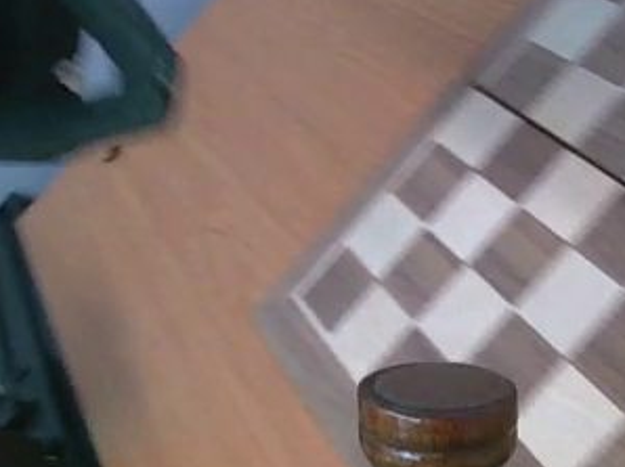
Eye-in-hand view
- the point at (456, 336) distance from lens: 30cm
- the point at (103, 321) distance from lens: 51cm
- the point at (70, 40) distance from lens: 21cm
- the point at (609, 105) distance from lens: 30cm
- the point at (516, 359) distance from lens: 27cm
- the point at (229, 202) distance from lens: 48cm
